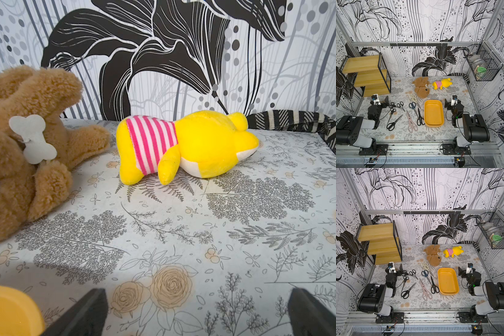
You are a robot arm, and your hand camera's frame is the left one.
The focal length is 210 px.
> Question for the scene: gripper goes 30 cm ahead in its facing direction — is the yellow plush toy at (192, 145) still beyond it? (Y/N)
N
